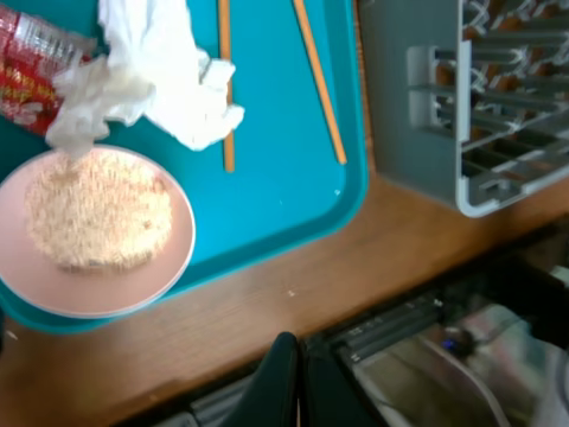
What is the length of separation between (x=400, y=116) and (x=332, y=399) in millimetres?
288

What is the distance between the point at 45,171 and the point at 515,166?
14.67 inches

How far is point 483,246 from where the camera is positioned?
1.554 feet

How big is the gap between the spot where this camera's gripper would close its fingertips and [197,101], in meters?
0.20

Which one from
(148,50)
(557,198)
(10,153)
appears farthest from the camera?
(557,198)

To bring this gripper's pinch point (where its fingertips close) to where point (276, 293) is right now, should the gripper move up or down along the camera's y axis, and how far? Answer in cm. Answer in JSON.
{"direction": "down", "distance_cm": 4.5}

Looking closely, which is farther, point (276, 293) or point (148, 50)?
point (276, 293)

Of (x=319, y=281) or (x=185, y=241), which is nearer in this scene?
(x=185, y=241)

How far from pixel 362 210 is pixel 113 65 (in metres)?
0.25

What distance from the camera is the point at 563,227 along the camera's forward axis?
1.651 ft

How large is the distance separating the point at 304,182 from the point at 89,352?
234 mm

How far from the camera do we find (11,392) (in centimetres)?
31.7

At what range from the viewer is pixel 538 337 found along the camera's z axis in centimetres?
39.1

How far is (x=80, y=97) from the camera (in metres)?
0.22

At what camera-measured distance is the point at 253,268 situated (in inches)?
14.18

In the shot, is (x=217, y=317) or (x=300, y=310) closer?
(x=217, y=317)

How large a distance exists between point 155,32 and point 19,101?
0.09 m

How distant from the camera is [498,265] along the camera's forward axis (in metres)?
0.46

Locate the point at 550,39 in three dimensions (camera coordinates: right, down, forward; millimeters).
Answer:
(203, -132, 283)

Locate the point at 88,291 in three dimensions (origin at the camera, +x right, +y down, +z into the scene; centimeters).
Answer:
(-13.9, 5.5, 27.8)

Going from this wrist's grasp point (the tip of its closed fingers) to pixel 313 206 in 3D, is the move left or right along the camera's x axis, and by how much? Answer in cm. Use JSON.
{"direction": "right", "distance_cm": 2.4}

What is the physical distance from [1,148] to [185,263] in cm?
13.6

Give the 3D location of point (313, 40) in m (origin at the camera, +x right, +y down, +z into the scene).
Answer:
(0.023, -0.134, 0.298)

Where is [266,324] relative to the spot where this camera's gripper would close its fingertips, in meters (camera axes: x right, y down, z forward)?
(-0.021, 0.078, 0.296)

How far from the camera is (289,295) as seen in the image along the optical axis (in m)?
0.39

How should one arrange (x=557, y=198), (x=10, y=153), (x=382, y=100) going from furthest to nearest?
(x=557, y=198) > (x=382, y=100) > (x=10, y=153)

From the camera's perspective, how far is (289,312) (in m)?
0.40
